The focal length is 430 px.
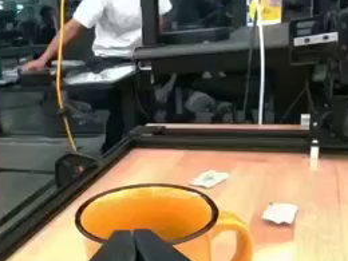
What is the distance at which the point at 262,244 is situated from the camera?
18.86 inches

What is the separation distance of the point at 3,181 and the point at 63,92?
129.9 centimetres

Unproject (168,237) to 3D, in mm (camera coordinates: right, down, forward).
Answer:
(-6, 96, 386)

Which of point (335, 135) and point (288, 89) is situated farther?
point (288, 89)

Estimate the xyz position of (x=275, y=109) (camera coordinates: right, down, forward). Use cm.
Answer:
(24.0, -4.9, 114.5)

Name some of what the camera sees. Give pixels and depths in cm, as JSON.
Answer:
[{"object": "table", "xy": [315, 260], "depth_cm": 44.9}]

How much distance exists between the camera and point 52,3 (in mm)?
3763

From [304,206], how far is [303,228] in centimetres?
5.9

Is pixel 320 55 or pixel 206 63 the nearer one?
pixel 320 55

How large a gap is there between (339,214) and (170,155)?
1.046 feet

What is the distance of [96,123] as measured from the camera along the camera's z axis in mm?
3349

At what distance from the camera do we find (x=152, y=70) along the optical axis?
1.217 m

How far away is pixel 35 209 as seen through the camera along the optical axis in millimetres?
552

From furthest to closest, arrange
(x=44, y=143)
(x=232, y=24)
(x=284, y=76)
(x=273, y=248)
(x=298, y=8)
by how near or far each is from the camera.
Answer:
(x=44, y=143) → (x=298, y=8) → (x=232, y=24) → (x=284, y=76) → (x=273, y=248)

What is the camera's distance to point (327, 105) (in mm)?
777

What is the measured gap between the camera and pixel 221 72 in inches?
49.62

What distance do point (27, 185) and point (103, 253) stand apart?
315.8 cm

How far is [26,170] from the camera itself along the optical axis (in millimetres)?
3359
